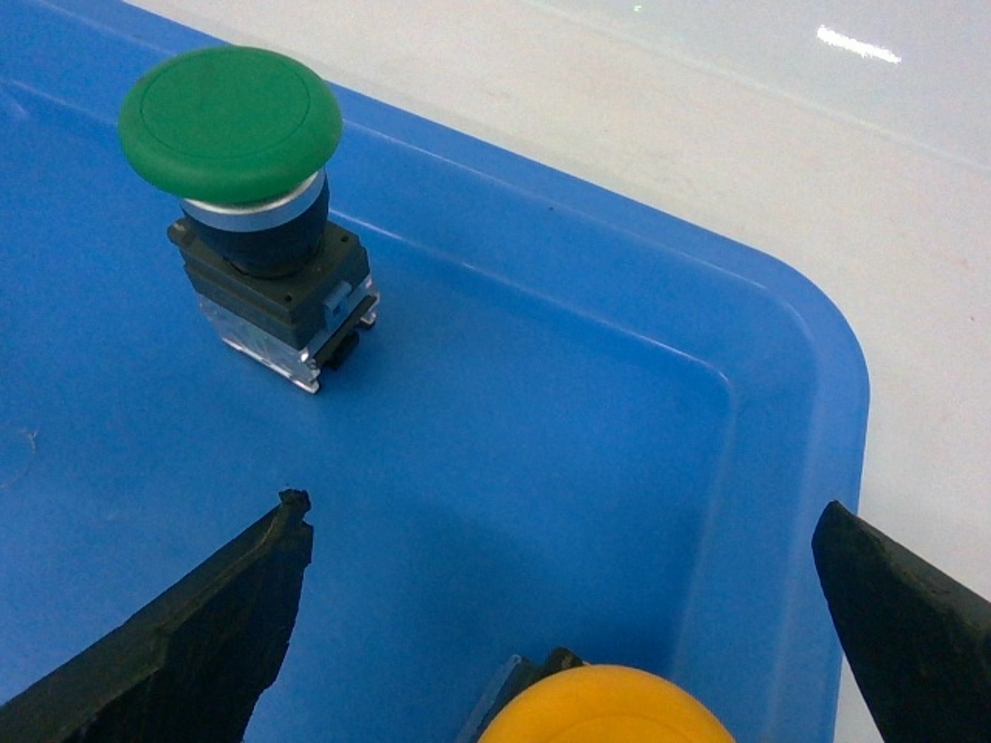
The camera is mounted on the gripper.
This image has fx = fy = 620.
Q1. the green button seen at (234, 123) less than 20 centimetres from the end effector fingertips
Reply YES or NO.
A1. YES

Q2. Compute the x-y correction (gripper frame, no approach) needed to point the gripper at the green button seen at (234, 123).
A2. left by 5.8 centimetres, up by 5.5 centimetres

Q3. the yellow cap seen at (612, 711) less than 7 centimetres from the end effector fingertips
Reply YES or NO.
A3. YES

